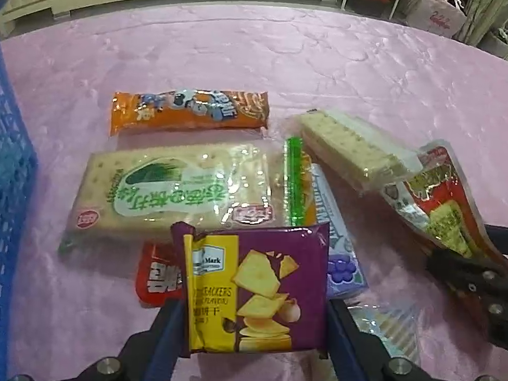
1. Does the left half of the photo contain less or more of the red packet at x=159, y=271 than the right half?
more
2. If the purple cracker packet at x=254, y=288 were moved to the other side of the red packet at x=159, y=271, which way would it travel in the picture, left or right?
left
